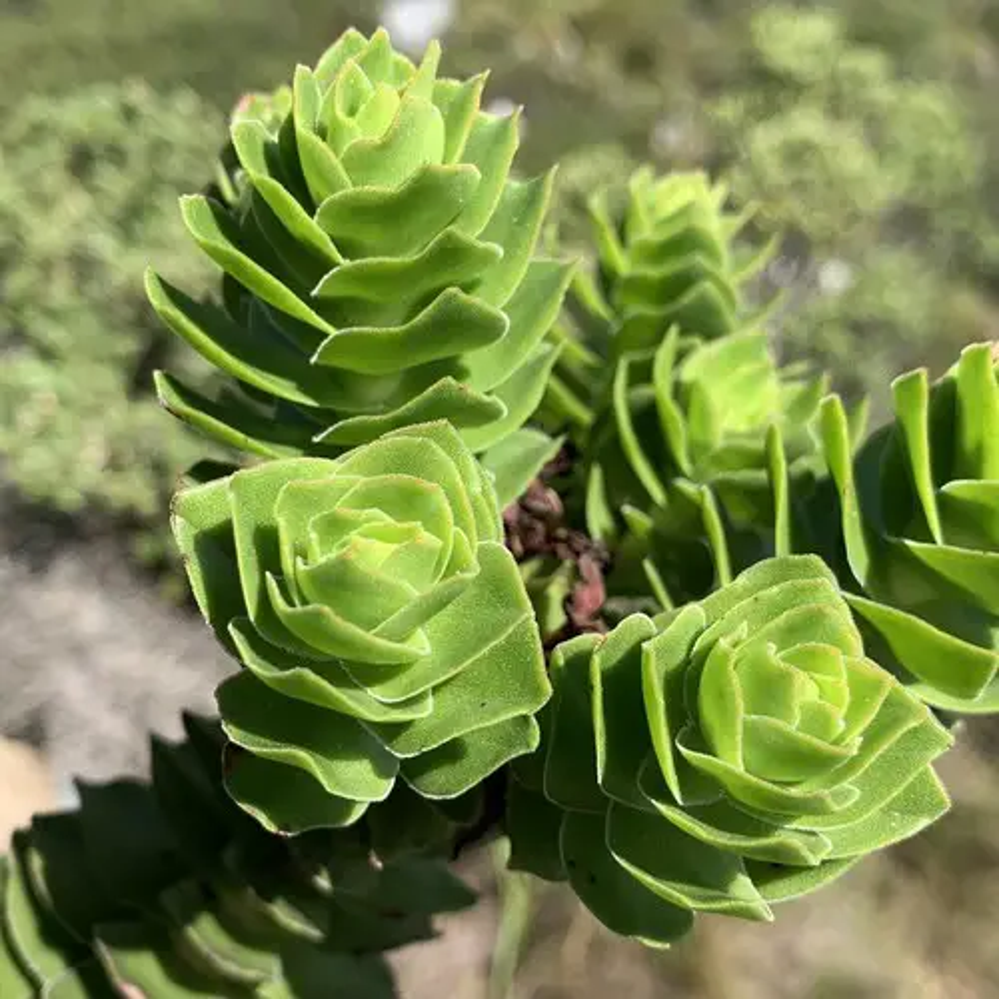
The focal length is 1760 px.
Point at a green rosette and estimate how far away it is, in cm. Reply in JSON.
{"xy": [368, 262], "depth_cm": 18.1}
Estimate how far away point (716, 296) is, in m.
0.232
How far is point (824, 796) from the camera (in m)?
0.167
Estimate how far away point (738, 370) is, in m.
0.224
